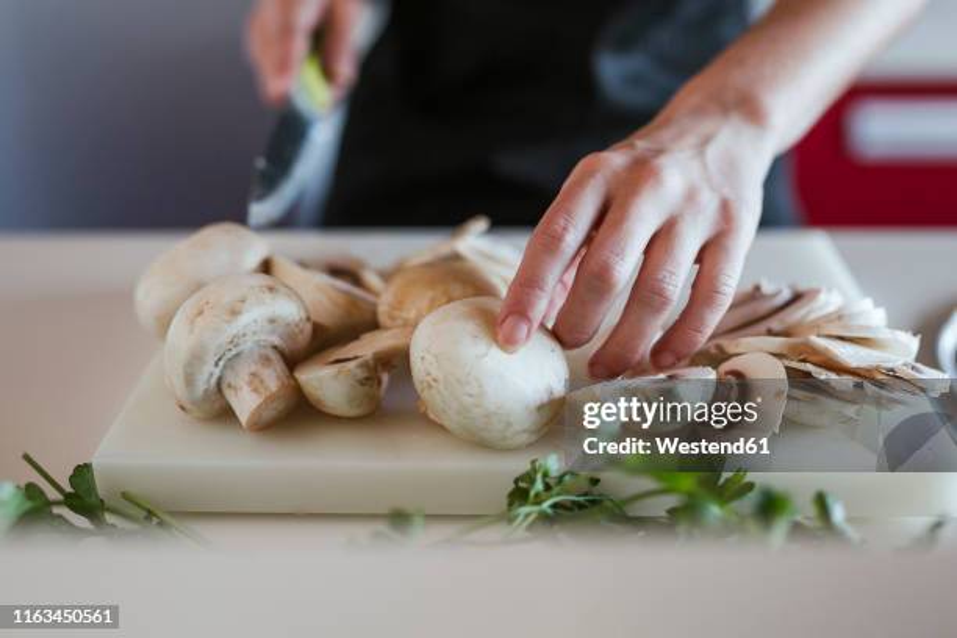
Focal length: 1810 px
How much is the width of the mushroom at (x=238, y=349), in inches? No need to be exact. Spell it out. two inches
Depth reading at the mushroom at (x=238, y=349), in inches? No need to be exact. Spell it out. twenty-eight inches
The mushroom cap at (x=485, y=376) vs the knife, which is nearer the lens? the mushroom cap
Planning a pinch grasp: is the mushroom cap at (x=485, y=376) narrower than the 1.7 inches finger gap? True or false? false
